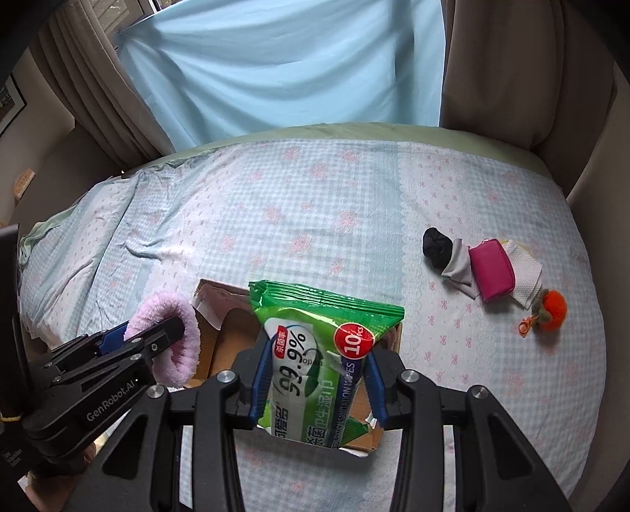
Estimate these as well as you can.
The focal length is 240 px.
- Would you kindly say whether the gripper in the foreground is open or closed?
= Its jaws look partly open, with a packet between them.
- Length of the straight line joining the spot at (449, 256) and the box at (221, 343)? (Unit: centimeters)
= 44.3
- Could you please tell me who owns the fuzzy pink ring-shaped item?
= Sorry, the photo can't show that.
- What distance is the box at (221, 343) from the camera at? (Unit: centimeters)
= 41.7
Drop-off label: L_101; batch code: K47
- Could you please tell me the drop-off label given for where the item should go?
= It's L_101.
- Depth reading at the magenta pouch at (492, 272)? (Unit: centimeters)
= 33.3
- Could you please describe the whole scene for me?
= A bed with a pale blue checked and floral cover has black robotic gripper parts reaching over it, with a green packet and a cardboard box near the front. Several small items, including a magenta one and a fuzzy orange one, lie to the right. A light blue cloth and grey-brown curtains hang at the back.
